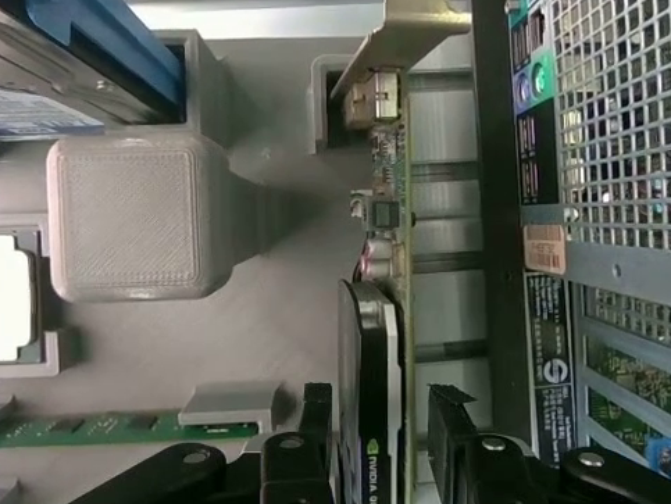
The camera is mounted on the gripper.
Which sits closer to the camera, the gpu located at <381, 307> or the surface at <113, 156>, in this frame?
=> the surface at <113, 156>
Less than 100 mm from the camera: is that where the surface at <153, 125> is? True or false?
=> false
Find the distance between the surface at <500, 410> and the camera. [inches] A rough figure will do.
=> 9 in
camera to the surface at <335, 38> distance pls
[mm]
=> 231 mm
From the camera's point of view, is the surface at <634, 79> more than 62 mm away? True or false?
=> true
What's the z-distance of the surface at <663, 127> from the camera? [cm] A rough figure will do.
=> 12 cm
